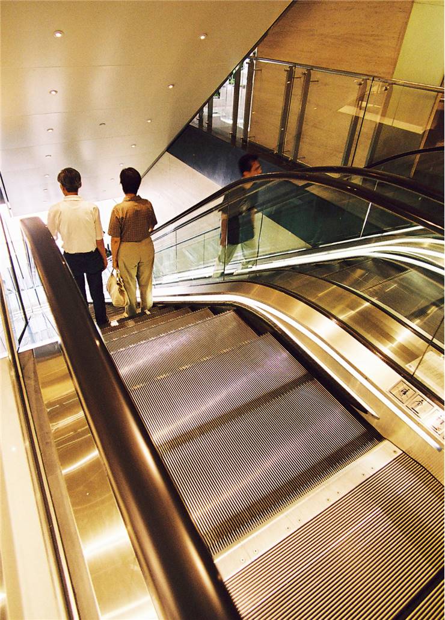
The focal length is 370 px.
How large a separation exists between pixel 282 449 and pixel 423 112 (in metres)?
4.91

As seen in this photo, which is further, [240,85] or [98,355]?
[240,85]

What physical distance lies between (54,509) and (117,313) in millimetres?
4800

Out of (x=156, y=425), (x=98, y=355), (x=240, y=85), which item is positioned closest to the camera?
(x=98, y=355)

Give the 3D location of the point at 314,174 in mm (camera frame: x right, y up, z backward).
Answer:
(745, 1094, -2975)

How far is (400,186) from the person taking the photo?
2.80m

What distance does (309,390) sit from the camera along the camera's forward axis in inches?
92.4

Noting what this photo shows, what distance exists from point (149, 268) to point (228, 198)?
4.06 ft

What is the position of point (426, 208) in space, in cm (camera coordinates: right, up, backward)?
(149, 74, -269)

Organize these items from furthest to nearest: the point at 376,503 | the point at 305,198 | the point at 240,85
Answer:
the point at 240,85 → the point at 305,198 → the point at 376,503

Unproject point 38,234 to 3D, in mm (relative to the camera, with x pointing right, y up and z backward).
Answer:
(-957, 393, -1921)

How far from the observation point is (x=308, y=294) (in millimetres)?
3166

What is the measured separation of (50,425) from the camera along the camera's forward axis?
4.53ft

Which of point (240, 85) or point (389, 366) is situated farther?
point (240, 85)

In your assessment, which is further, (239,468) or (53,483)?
(239,468)

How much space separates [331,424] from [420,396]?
1.71 feet

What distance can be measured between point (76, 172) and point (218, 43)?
11.6ft

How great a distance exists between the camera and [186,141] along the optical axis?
9.25 metres

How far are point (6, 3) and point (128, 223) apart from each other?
2.28 m

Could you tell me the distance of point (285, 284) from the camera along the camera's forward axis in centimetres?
355

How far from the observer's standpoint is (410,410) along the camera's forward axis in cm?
204

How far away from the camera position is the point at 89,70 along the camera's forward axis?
16.3 ft

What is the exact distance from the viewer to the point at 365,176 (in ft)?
9.52
